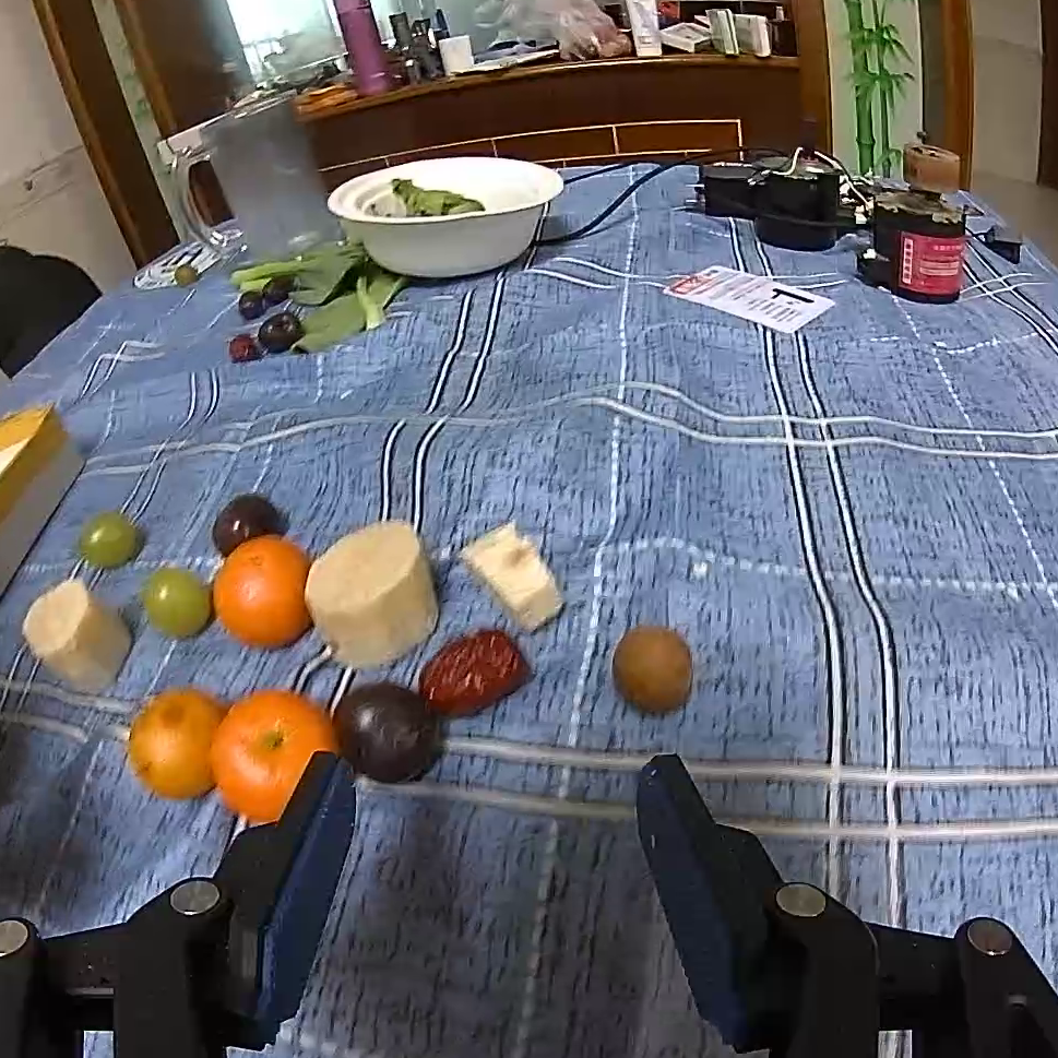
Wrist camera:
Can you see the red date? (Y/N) Y.
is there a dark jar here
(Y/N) Y.
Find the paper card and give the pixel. x=755, y=298
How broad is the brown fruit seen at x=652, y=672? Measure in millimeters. Around 21 mm.
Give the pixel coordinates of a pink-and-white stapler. This image doesn't seem to have a pink-and-white stapler in it.
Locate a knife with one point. I don't see the knife anywhere in the frame.
